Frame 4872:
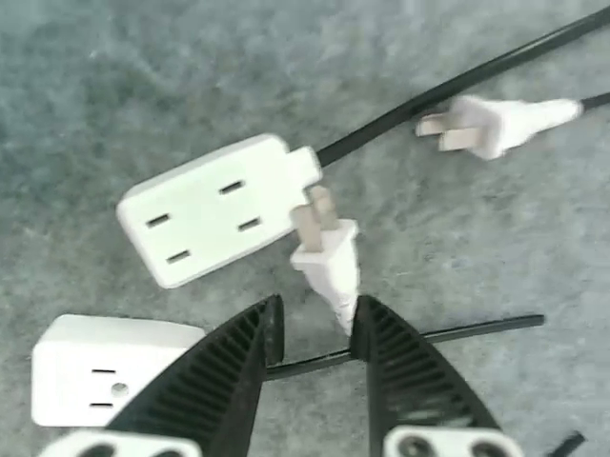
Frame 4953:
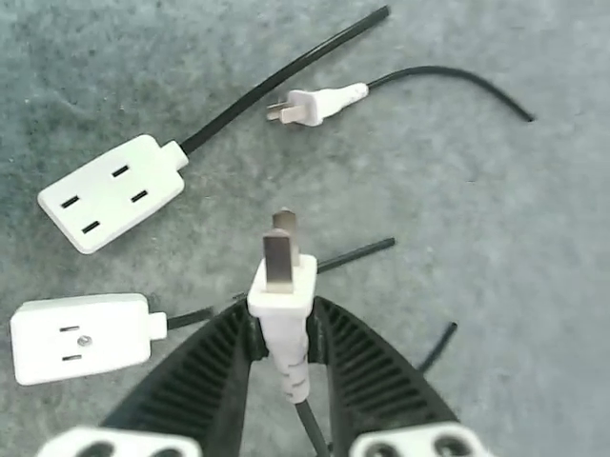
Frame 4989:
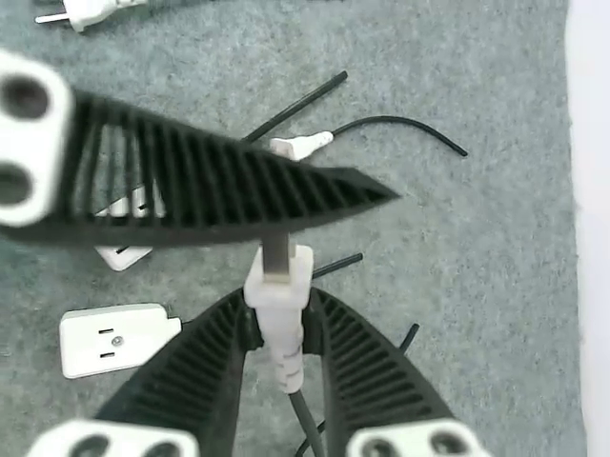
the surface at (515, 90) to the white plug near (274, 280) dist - 324 millimetres
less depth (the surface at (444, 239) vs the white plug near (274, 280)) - the white plug near (274, 280)
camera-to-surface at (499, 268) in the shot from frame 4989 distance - 349 millimetres
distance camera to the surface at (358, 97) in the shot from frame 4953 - 206 millimetres
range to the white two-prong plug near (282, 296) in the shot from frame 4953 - 115 millimetres
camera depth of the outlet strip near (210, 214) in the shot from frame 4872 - 123 millimetres
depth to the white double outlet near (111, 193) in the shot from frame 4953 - 169 millimetres
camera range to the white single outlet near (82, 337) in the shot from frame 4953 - 172 millimetres
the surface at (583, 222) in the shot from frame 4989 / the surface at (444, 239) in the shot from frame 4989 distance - 161 millimetres
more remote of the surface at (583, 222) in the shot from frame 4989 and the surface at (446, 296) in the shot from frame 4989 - the surface at (583, 222) in the shot from frame 4989
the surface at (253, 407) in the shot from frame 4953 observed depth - 219 millimetres
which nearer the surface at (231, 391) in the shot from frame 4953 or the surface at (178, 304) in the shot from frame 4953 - the surface at (231, 391) in the shot from frame 4953
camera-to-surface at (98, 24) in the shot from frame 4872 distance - 118 millimetres
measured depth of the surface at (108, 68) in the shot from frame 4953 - 176 millimetres
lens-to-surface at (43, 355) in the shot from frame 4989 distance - 219 millimetres
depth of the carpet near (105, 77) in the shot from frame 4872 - 122 millimetres
